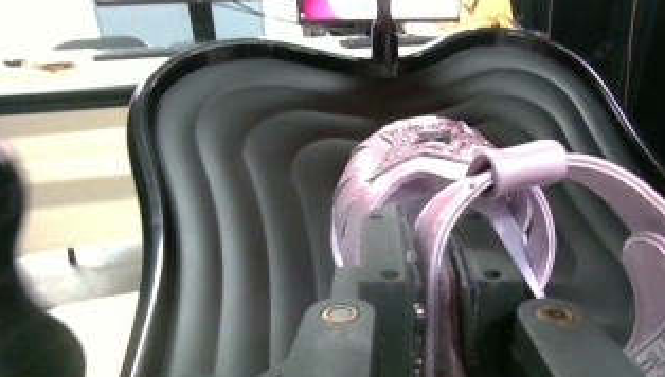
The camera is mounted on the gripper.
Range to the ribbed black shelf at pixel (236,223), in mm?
210 mm
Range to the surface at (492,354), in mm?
77 mm
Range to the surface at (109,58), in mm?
1403 mm
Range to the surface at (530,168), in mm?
94 mm
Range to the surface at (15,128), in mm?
1107 mm
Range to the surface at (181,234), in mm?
204 mm
